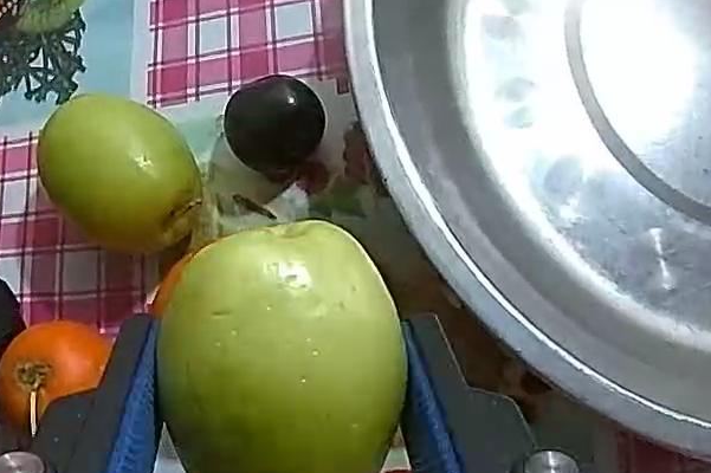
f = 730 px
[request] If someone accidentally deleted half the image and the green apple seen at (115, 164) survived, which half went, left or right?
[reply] Right.
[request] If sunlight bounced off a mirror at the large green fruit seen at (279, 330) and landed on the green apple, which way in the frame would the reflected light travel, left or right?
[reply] Left.
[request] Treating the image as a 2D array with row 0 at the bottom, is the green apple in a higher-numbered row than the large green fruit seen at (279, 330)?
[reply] Yes.
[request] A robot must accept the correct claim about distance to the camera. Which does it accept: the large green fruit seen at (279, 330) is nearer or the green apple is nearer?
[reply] The large green fruit is nearer.
